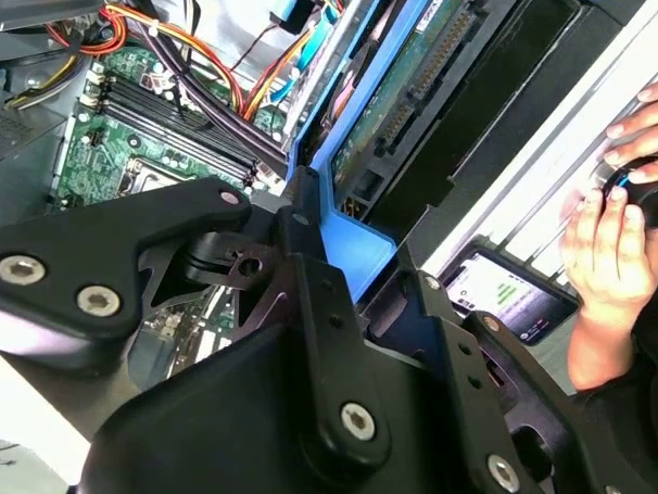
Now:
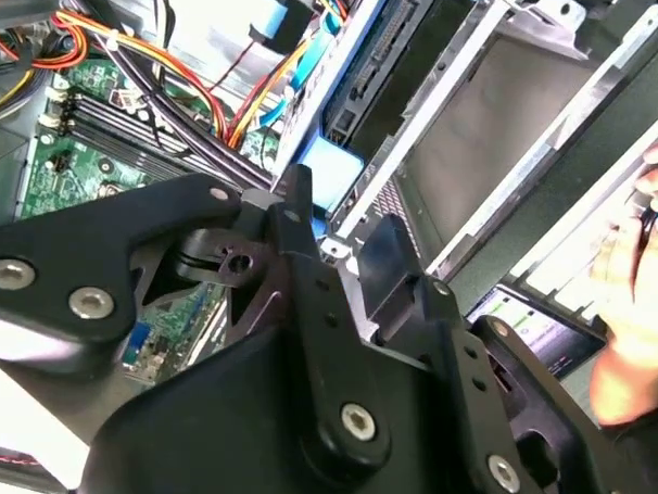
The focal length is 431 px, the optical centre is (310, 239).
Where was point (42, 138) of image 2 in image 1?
[80, 116]
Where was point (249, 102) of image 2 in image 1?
[261, 82]
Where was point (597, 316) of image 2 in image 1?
[569, 283]
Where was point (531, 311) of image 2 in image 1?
[510, 275]
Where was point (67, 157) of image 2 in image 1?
[101, 133]
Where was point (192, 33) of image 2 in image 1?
[211, 24]
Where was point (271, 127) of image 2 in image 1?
[278, 106]
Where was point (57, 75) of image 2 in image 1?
[95, 61]
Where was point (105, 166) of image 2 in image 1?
[134, 142]
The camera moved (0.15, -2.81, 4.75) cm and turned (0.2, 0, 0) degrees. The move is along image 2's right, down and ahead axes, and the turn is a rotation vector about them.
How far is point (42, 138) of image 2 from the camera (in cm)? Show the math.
Same point in image 1: (80, 116)
Lens distortion: small
Corrected for the turn = (80, 116) rotated by (-0.2, 0, 0) degrees = (80, 118)
Parallax in x = 80 - 42 = 38 px
Pixels from centre = 80 - 310 = -230 px
Depth = (focal length * move right - pixels from centre * move ahead) / parallax = (431 * 0.15 - (-230) * 4.75) / 38 = (64.65 - (-1092.5)) / 38 = 1157.15 / 38 = 30.5 cm
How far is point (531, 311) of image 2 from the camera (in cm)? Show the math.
Same point in image 1: (510, 275)
Lens distortion: small
Corrected for the turn = (510, 275) rotated by (-0.2, 0, 0) degrees = (510, 277)
Parallax in y = 277 - 311 = -34 px
Pixels from centre = 277 - 239 = 38 px
Depth = (focal length * move down - pixels from centre * move ahead) / parallax = (431 * (-2.81) - 38 * 4.75) / (-34) = (-1211.11 - 180.5) / (-34) = -1391.61 / (-34) = 40.9 cm
